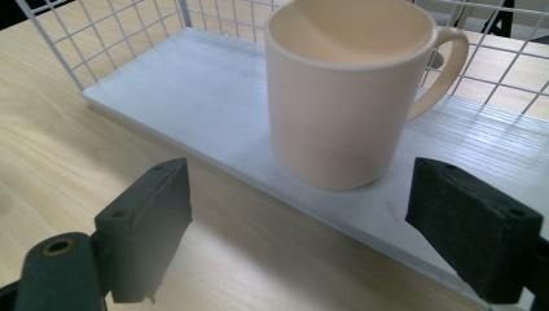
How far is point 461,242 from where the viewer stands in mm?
77

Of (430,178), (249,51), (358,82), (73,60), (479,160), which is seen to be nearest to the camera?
(430,178)

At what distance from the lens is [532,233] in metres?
0.064

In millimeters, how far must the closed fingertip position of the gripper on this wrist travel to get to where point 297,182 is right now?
77

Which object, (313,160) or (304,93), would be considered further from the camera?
(313,160)

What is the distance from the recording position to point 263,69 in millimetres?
279

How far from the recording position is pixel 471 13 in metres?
1.313

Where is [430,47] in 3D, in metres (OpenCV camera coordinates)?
(0.070, -0.048, 0.124)

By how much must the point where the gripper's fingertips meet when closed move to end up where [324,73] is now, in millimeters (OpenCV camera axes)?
(12, -41, 6)

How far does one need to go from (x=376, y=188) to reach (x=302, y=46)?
0.333 feet

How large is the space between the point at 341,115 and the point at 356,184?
59mm

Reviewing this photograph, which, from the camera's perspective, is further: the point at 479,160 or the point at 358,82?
the point at 479,160

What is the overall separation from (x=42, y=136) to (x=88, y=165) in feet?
0.231

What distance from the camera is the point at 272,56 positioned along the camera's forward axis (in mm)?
135

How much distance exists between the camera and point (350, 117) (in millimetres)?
134

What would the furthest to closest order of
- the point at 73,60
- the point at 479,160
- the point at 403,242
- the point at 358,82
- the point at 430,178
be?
the point at 73,60 → the point at 479,160 → the point at 403,242 → the point at 358,82 → the point at 430,178

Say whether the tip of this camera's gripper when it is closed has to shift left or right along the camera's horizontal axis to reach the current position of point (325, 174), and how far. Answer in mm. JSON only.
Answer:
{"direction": "right", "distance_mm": 22}

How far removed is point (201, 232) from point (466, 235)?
5.96 inches

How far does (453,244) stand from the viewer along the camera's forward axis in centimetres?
8.0

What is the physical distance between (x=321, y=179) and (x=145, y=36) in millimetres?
332

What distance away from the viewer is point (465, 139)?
205mm

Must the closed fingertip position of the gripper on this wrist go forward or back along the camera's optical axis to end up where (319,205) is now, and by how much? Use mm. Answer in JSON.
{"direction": "forward", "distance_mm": 63}

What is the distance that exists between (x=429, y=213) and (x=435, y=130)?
0.147 m

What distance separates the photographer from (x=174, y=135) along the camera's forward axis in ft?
0.736

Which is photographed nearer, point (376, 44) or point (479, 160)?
point (376, 44)

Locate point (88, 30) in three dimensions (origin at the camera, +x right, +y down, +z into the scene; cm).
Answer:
(-26.4, -17.8, 39.8)

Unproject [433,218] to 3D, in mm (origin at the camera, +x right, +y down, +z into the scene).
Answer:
(50, 20, 88)
